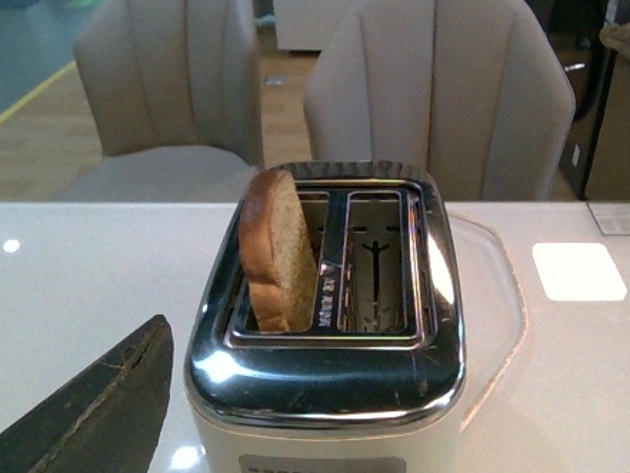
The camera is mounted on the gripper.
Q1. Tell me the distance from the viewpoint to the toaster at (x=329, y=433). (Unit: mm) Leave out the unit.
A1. 275

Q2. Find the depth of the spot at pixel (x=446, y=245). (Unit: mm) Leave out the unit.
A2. 376

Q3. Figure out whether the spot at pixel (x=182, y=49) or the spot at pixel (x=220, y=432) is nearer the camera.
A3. spot at pixel (x=220, y=432)

